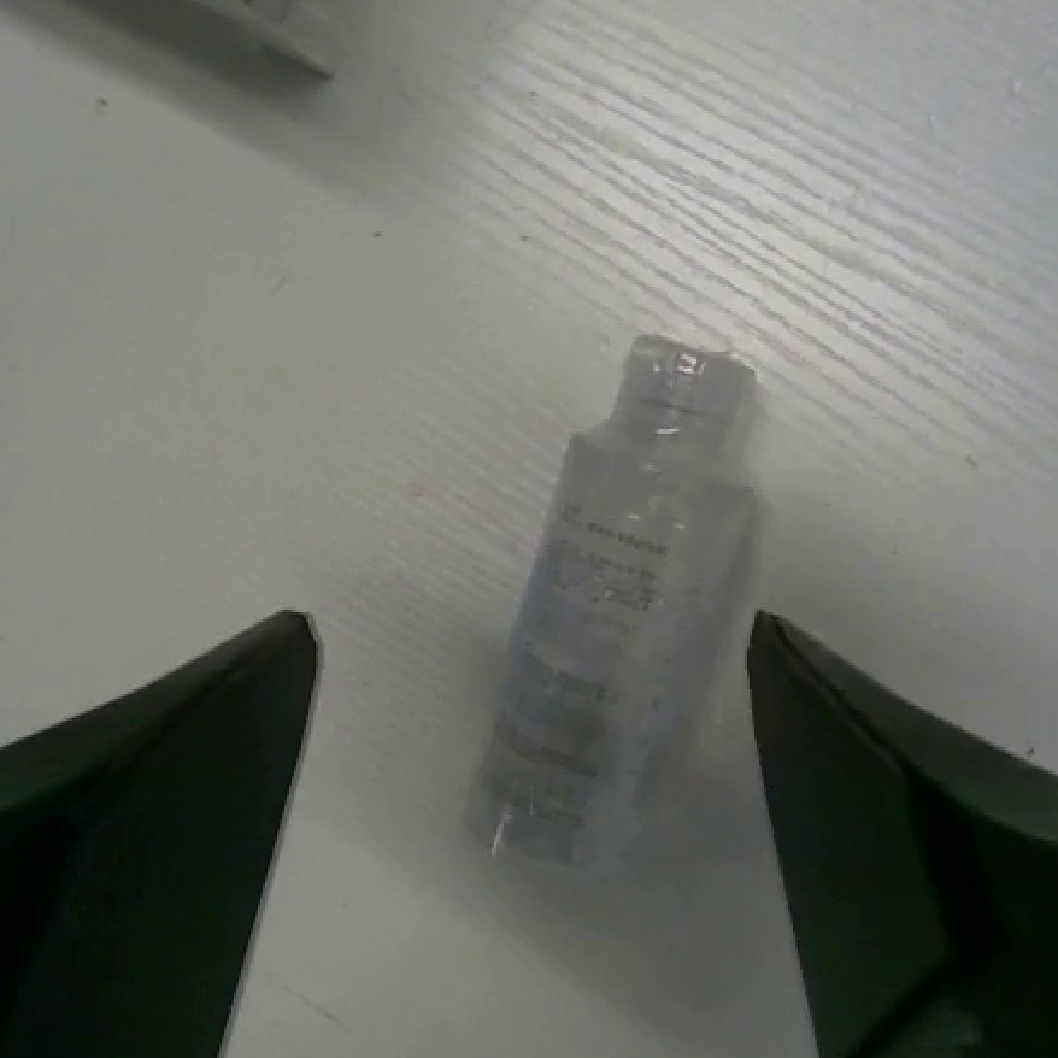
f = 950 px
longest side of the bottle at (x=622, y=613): 0.112 m
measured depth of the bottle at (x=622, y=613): 0.192 m
